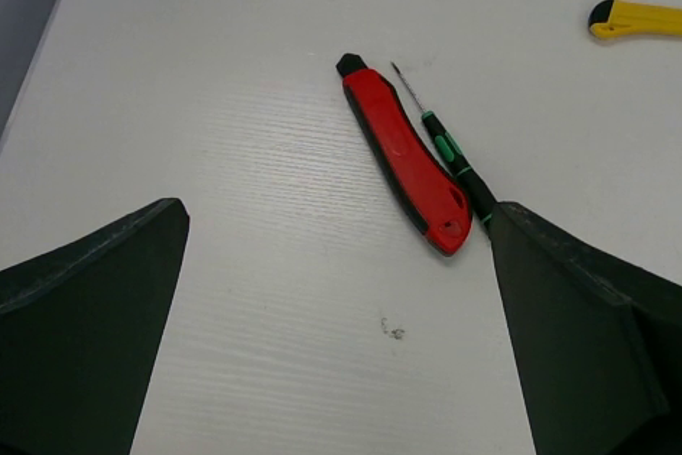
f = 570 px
Which side border of the image, left or right, has less space between it and the green-and-black screwdriver located at [451, 161]?
Right.
If the camera image were accidentally flipped horizontally twice, which side of the gripper would the green-and-black screwdriver located at [451, 161] be on, left or right?
Right.
